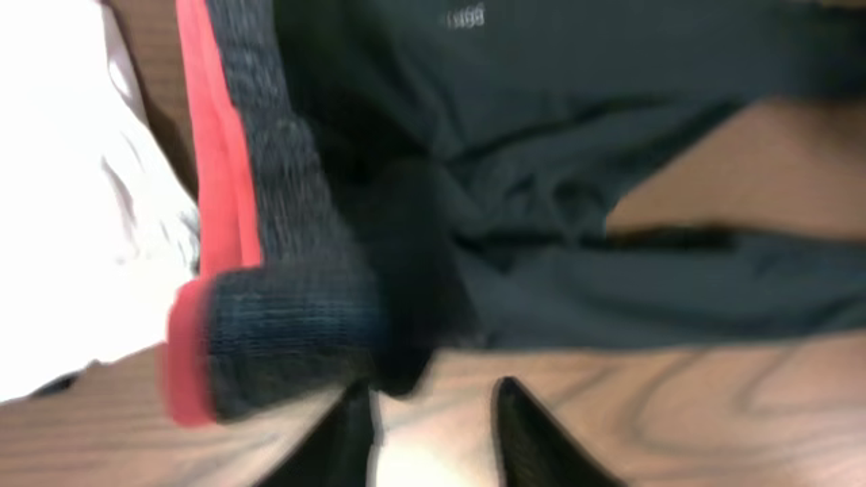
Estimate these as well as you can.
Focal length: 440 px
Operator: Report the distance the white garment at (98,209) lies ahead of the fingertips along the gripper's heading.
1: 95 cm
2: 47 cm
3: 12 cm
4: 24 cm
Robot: 3
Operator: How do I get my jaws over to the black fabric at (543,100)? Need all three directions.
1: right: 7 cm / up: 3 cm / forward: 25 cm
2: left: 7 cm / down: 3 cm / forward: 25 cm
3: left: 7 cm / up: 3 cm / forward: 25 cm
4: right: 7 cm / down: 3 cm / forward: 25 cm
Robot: 1
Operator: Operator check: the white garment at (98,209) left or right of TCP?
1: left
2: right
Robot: 1
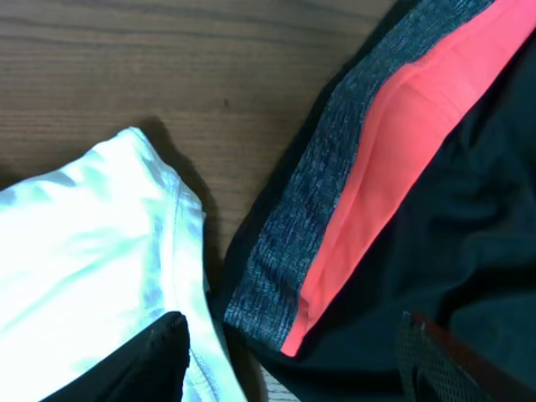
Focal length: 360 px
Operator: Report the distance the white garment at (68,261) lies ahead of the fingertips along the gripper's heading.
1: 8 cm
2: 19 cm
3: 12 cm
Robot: 1
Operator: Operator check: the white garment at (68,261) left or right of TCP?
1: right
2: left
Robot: 2
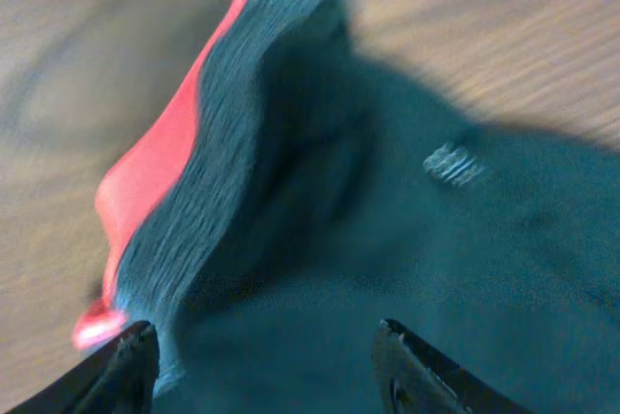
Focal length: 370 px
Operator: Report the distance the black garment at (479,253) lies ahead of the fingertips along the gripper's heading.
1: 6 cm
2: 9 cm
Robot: 2
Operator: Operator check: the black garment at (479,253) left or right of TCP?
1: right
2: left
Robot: 1
